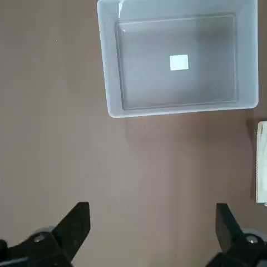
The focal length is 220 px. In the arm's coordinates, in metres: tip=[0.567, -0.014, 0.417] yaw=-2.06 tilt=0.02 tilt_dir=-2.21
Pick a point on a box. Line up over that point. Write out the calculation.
Box: pixel (112, 73)
Where the gripper would land: (162, 135)
Offset right in the picture ≈ -0.113 m
Offset up in the picture ≈ 0.151 m
Picture right, in the arm's axes = (cos(yaw), sin(yaw)) = (cos(-2.06), sin(-2.06)) = (-0.470, -0.883)
Picture up, in the arm's axes = (-sin(yaw), cos(yaw)) = (0.883, -0.470)
Move = offset right × picture right + offset up × picture up = -0.113 × (-0.470, -0.883) + 0.151 × (0.883, -0.470) = (0.186, 0.029) m
New position = tip + move = (0.567, -0.014) + (0.186, 0.029) = (0.753, 0.015) m
Distance to move = √(0.186² + 0.029²) = 0.188 m
Lined up before the move (within 0.02 m)? 0.188 ≥ 0.02, so no
